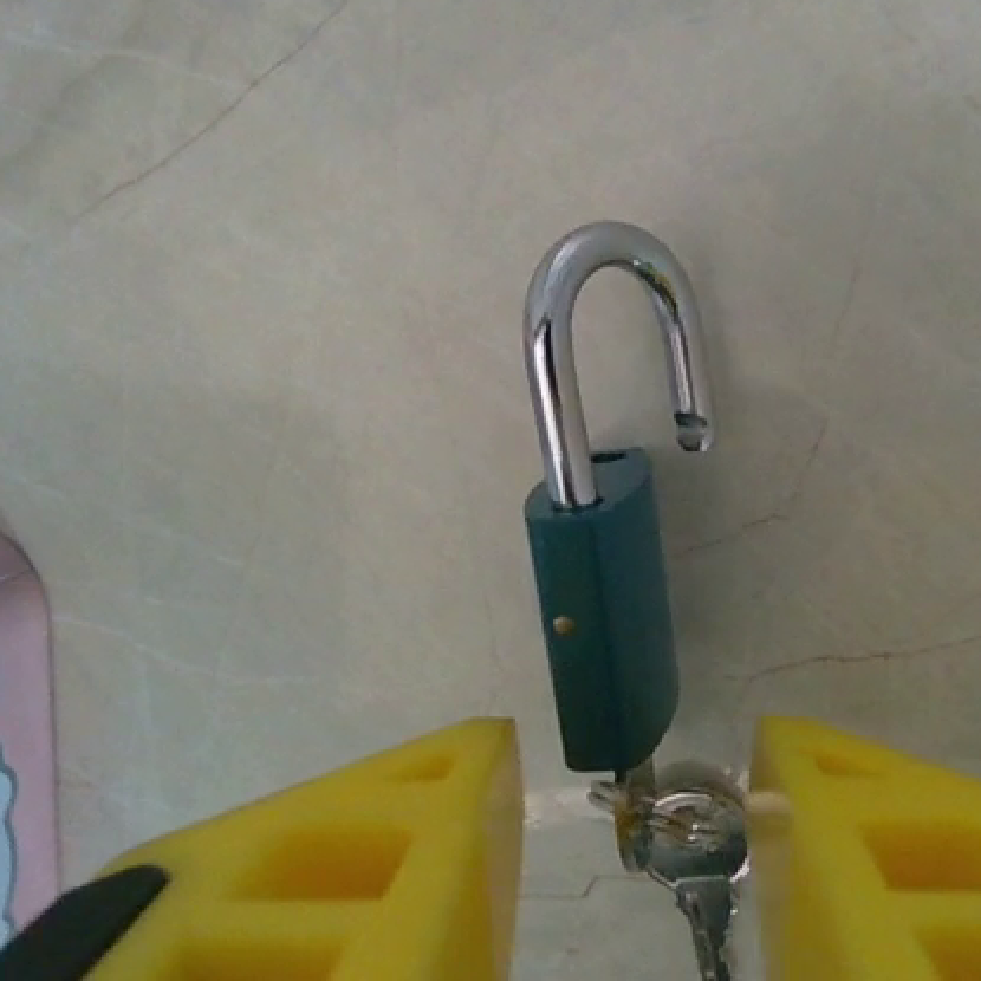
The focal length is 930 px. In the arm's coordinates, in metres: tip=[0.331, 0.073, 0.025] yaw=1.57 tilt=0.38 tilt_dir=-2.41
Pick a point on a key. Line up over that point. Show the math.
Key: at (689, 821)
Where the gripper would land: (632, 767)
Error right in the picture ≈ 0.003 m
Error up in the picture ≈ -0.015 m
Picture right, in the arm's axes = (cos(yaw), sin(yaw)) = (cos(1.57), sin(1.57)) = (0.001, 1.000)
Picture up, in the arm's axes = (-sin(yaw), cos(yaw)) = (-1.000, 0.001)
Move = error right · picture right + error up · picture up = 0.003 · (0.001, 1.000) + (-0.015) · (-1.000, 0.001) = (0.015, 0.003) m
New position = tip + move = (0.331, 0.073) + (0.015, 0.003) = (0.346, 0.076) m
Length of the move = √(0.015² + 0.003²) = 0.015 m
Already lined up (within 0.02 m)? 0.015 < 0.02, so yes
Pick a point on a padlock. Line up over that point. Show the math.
Padlock: at (601, 608)
Where the gripper would land: (632, 767)
Error right in the picture ≈ -0.002 m
Error up in the picture ≈ 0.017 m
Picture right, in the arm's axes = (cos(yaw), sin(yaw)) = (cos(1.57), sin(1.57)) = (0.001, 1.000)
Picture up, in the arm's axes = (-sin(yaw), cos(yaw)) = (-1.000, 0.001)
Move = error right · picture right + error up · picture up = -0.002 · (0.001, 1.000) + 0.017 · (-1.000, 0.001) = (-0.017, -0.002) m
New position = tip + move = (0.331, 0.073) + (-0.017, -0.002) = (0.314, 0.071) m
Length of the move = √((-0.017)² + (-0.002)²) = 0.017 m
Already lined up (within 0.02 m)? 0.017 < 0.02, so yes
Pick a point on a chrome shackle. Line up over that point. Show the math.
Chrome shackle: at (611, 355)
Where the gripper would land: (632, 767)
Error right in the picture ≈ -0.006 m
Error up in the picture ≈ 0.039 m
Picture right, in the arm's axes = (cos(yaw), sin(yaw)) = (cos(1.57), sin(1.57)) = (0.001, 1.000)
Picture up, in the arm's axes = (-sin(yaw), cos(yaw)) = (-1.000, 0.001)
Move = error right · picture right + error up · picture up = -0.006 · (0.001, 1.000) + 0.039 · (-1.000, 0.001) = (-0.039, -0.006) m
New position = tip + move = (0.331, 0.073) + (-0.039, -0.006) = (0.292, 0.067) m
Length of the move = √((-0.039)² + (-0.006)²) = 0.039 m
Already lined up (within 0.02 m)? 0.039 ≥ 0.02, so no
